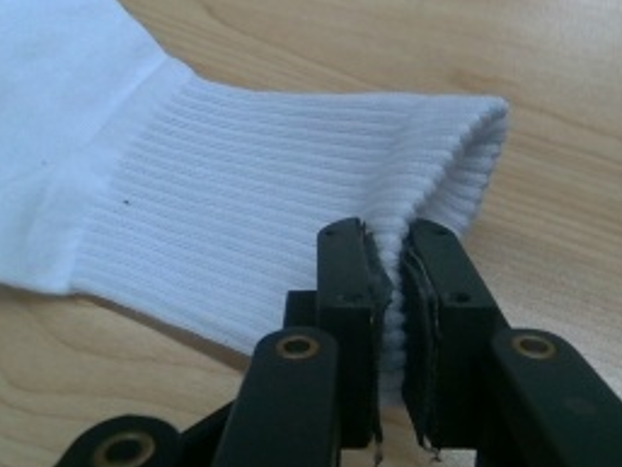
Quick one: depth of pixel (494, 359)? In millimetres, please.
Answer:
about 69 mm
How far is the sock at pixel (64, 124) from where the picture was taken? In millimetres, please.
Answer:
about 171 mm
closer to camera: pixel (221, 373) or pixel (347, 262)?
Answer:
pixel (347, 262)
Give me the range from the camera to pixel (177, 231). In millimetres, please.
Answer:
about 136 mm
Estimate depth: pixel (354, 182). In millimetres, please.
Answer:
about 126 mm
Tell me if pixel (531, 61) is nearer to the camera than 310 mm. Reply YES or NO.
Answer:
YES
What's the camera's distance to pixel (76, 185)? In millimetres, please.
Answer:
about 158 mm
